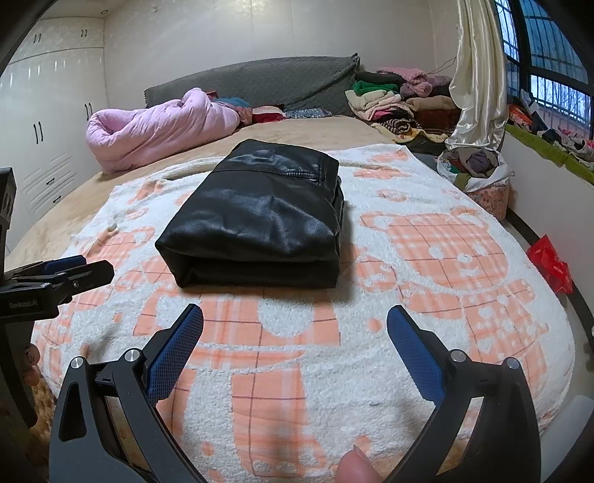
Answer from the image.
Q1. Do you have the pink quilt in sight? Reply YES or NO.
A1. YES

Q2. The grey headboard at <260, 81> and the point at <420, 145>: which of them is farther from the lens? (Use N/A if it's out of view.)
A2. the grey headboard at <260, 81>

Q3. Is the point at <312, 235> less than 10 cm away from where the picture was taken? Reply YES or NO.
A3. NO

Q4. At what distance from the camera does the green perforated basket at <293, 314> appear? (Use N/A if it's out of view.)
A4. N/A

Q5. Please tell me the depth of the point at <472, 339> as seen from the camera.
A5. 17.2 cm

Q6. Along the viewing direction, how far away is the black leather garment? (Use N/A if it's out of view.)
A6. 22.8 cm

